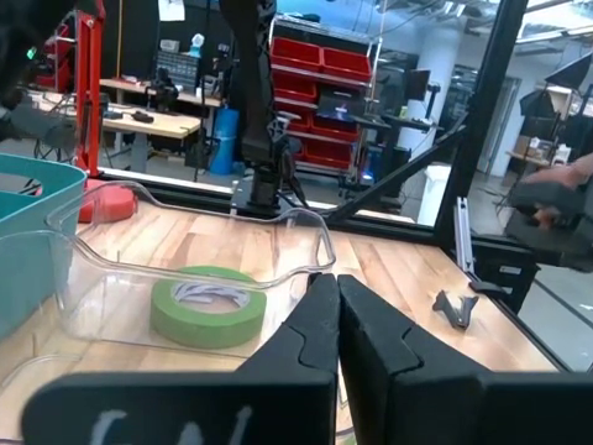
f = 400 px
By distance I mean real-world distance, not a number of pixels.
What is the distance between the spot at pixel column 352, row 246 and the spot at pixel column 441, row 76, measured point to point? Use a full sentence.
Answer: In the real scene, the spot at pixel column 352, row 246 and the spot at pixel column 441, row 76 are separated by 4.21 m, point to point.
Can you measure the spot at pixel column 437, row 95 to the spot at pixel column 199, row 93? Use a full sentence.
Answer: Measured point to point, the spot at pixel column 437, row 95 and the spot at pixel column 199, row 93 are 2.56 m apart.
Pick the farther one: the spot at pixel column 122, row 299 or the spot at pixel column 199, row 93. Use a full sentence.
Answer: For the spot at pixel column 122, row 299 versus the spot at pixel column 199, row 93, the deeper object is the spot at pixel column 199, row 93.
